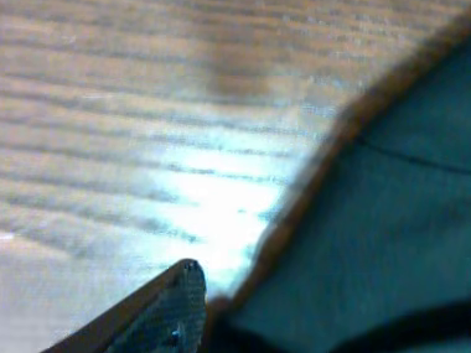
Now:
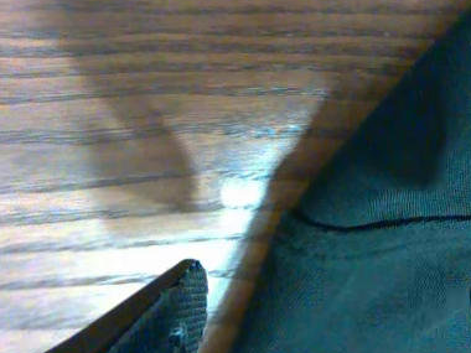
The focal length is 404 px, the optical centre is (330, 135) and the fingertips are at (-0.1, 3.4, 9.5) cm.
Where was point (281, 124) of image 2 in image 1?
[353, 81]
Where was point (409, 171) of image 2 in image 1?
[437, 127]
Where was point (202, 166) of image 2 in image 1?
[296, 101]
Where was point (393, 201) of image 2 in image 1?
[423, 145]
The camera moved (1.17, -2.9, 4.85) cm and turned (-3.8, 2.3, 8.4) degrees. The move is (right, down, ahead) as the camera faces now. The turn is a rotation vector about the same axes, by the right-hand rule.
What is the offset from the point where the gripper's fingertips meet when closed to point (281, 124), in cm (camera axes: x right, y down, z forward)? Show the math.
In image 1: (353, 81)
Lens distortion: small
With the camera's turn undone = (353, 81) rotated by (3.8, -2.3, -8.4) degrees = (327, 52)
Disparity in y = 52 − 124 = -72 px
Pixels from centre = 52 − 135 = -83 px
Depth = (focal length × move down − pixels from centre × move ahead) ÷ disparity = (404 × (-2.9) − (-83) × 4.85) ÷ (-72) = (-1171.6 − (-402.55)) ÷ (-72) = -769.05 ÷ (-72) = 10.7 cm
Right of the camera = (x − centre x) × depth ÷ focal length = (281 − 330) × 10.7 ÷ 404 = -1.3 cm
Down from the camera = (y − centre y) × depth ÷ focal length = (124 − 135) × 10.7 ÷ 404 = -0.3 cm
From the fingertips = (right, down, depth) − fingertips = (-1.3, -0.3, 10.7) − (-0.1, 3.4, 9.5) = (-1.2, -3.7, 1.2) cm
If I closed now, would that point be between the fingertips? no
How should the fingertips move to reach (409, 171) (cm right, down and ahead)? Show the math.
In image 1: (437, 127)
Lens distortion: small
With the camera's turn undone = (437, 127) rotated by (3.8, -2.3, -8.4) degrees = (416, 86)
Disparity in y = 86 − 171 = -85 px
Pixels from centre = 86 − 135 = -49 px
Depth = (focal length × move down − pixels from centre × move ahead) ÷ disparity = (404 × (-2.9) − (-49) × 4.85) ÷ (-85) = (-1171.6 − (-237.65)) ÷ (-85) = -933.95 ÷ (-85) = 11.0 cm
Right of the camera = (x − centre x) × depth ÷ focal length = (409 − 330) × 11.0 ÷ 404 = 2.2 cm
Down from the camera = (y − centre y) × depth ÷ focal length = (171 − 135) × 11.0 ÷ 404 = 1.0 cm
From the fingertips = (right, down, depth) − fingertips = (2.2, 1.0, 11.0) − (-0.1, 3.4, 9.5) = (2.3, -2.4, 1.5) cm
If I closed now, would that point be between the fingertips? no
